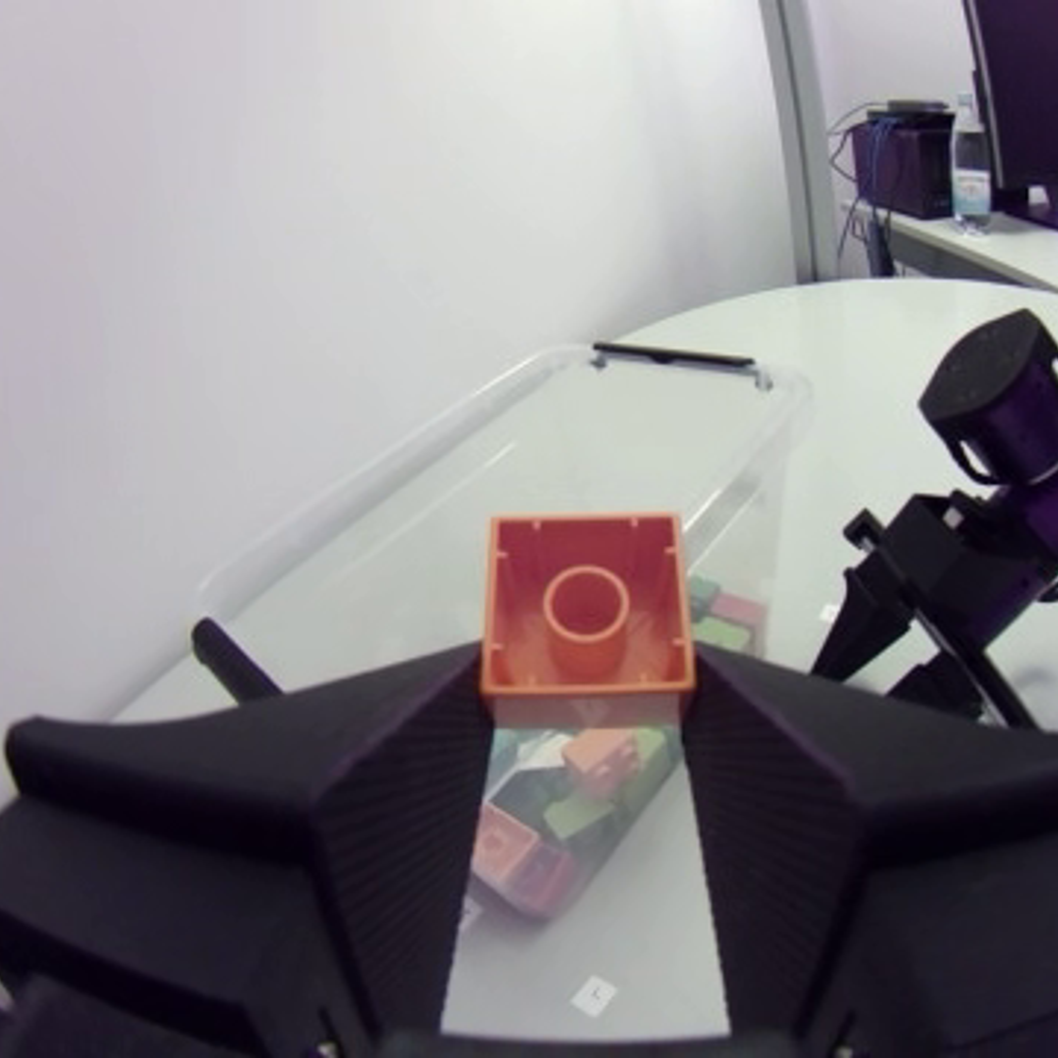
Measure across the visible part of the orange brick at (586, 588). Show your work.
True size ≈ 3.3 cm
Endpoints: (586, 515), (586, 721)
Apparent size = 721 − 515 = 206 px
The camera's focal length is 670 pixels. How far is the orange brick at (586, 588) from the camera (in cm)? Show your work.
Depth = focal length × true size ÷ apparent size = 670 × 3.3 ÷ 206 = 10.7 cm
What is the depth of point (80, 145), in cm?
36.1
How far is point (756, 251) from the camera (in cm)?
127.5
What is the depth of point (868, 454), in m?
0.563
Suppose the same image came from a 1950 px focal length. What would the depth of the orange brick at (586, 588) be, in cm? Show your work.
Depth = focal length × true size ÷ apparent size = 1950 × 3.3 ÷ 206 = 31.2 cm
